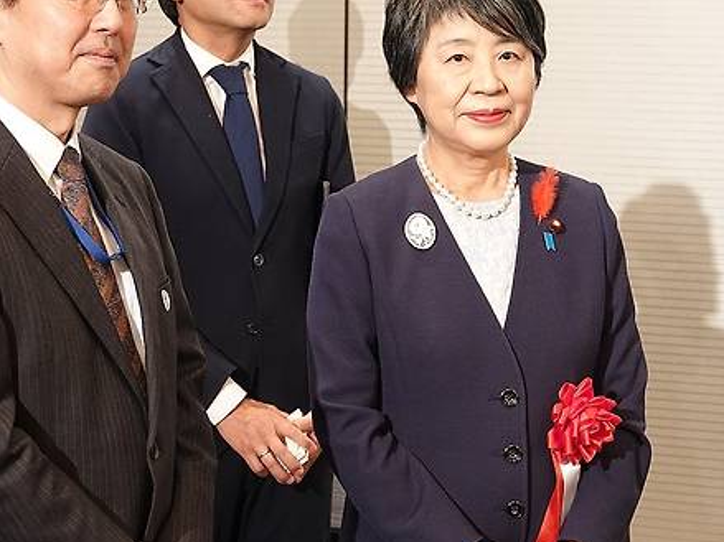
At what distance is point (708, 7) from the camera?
436 centimetres

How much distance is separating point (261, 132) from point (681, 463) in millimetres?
1858

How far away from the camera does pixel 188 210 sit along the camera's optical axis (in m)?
3.20

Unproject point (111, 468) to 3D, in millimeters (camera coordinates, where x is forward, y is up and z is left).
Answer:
(2144, -265, 335)

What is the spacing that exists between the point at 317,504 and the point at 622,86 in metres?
1.79

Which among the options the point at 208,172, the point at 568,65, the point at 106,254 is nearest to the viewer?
the point at 106,254

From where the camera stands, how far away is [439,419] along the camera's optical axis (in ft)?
7.50

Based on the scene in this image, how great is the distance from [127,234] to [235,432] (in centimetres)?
86

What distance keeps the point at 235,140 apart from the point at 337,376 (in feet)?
3.59

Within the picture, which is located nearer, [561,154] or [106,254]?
[106,254]

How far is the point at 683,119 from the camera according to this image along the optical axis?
4.42m

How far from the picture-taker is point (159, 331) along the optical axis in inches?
88.5

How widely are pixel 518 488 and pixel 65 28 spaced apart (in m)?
0.90

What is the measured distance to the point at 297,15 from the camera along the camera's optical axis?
473 centimetres

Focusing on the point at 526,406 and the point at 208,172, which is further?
the point at 208,172

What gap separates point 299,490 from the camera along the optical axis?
3214mm

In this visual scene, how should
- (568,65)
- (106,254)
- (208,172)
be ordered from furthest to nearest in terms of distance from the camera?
(568,65) → (208,172) → (106,254)

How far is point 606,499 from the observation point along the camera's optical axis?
231 centimetres

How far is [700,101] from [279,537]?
193 centimetres

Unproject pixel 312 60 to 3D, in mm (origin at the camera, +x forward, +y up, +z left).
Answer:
(4739, 627, 147)

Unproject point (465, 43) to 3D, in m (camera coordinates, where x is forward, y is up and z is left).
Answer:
(2.33, 0.33, -0.15)

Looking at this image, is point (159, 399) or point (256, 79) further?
point (256, 79)

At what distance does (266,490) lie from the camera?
3.19 meters
